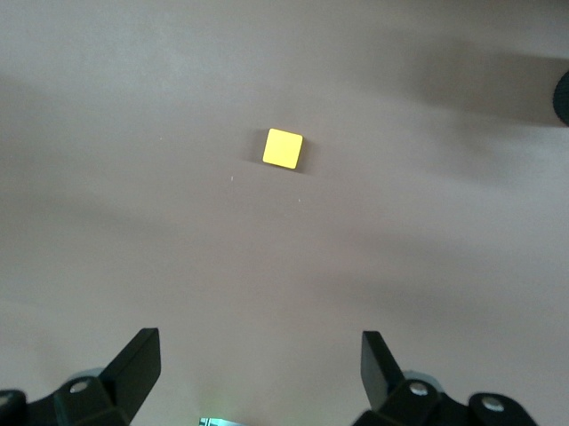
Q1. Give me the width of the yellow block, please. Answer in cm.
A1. 5 centimetres

